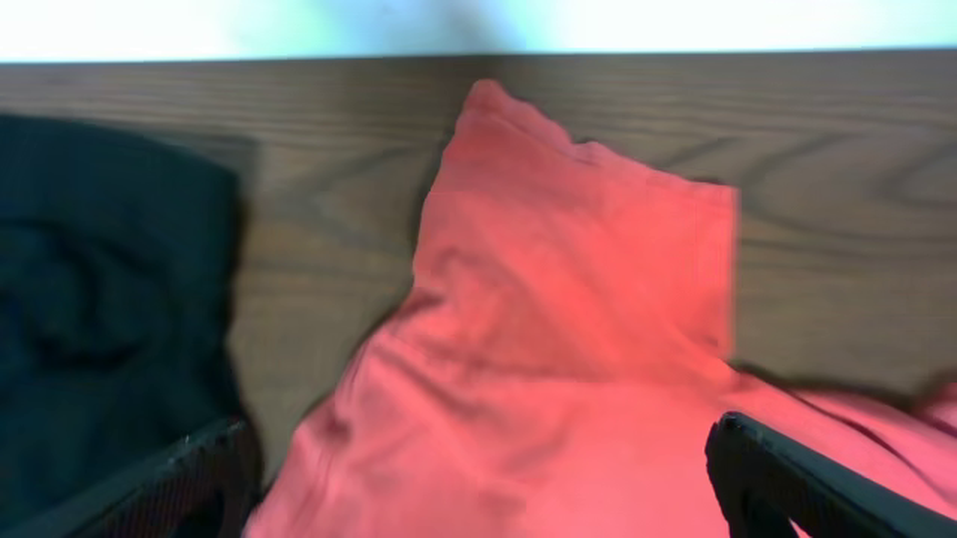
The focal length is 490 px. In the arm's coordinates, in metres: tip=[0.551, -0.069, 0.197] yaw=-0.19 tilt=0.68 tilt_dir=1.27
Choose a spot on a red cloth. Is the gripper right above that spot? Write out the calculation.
Red cloth: at (533, 396)
Where the gripper would land: (450, 397)
Error right in the image ≈ 0.050 m
Error up in the image ≈ 0.001 m
Image right, in the arm's axes = (cos(yaw), sin(yaw)) = (cos(-0.19), sin(-0.19)) = (0.982, -0.189)
Image up, in the arm's axes = (-sin(yaw), cos(yaw)) = (0.189, 0.982)
Move = error right × image right + error up × image up = 0.050 × (0.982, -0.189) + 0.001 × (0.189, 0.982) = (0.049, -0.008) m
New position = tip + move = (0.551, -0.069) + (0.049, -0.008) = (0.600, -0.077) m
Distance to move = √(0.049² + (-0.008)²) = 0.050 m
Lined up (within 0.02 m)? 0.050 ≥ 0.02, so no
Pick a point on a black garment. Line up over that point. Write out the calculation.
Black garment: at (117, 206)
Where the gripper would land: (450, 397)
Error right in the image ≈ -0.196 m
Error up in the image ≈ 0.106 m
Image right, in the arm's axes = (cos(yaw), sin(yaw)) = (cos(-0.19), sin(-0.19)) = (0.982, -0.189)
Image up, in the arm's axes = (-sin(yaw), cos(yaw)) = (0.189, 0.982)
Move = error right × image right + error up × image up = -0.196 × (0.982, -0.189) + 0.106 × (0.189, 0.982) = (-0.172, 0.141) m
New position = tip + move = (0.551, -0.069) + (-0.172, 0.141) = (0.379, 0.072) m
Distance to move = √((-0.172)² + 0.141²) = 0.222 m
Already lined up (within 0.02 m)? 0.222 ≥ 0.02, so no
